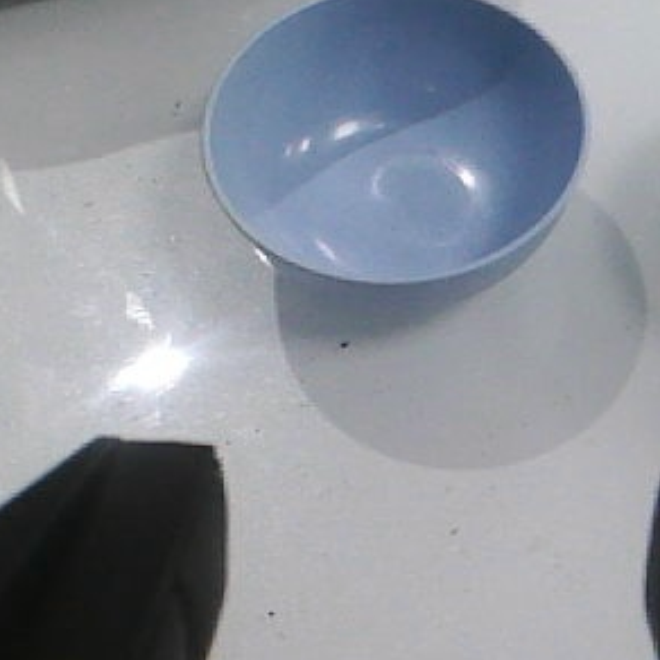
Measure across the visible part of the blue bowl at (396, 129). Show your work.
Physical span: about 13.1 cm
Opposite edges: (204, 135), (584, 135)
Apparent span = 584 - 204 = 380 px
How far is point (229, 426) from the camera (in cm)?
38.2
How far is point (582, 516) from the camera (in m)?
0.36
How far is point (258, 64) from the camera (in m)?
0.41
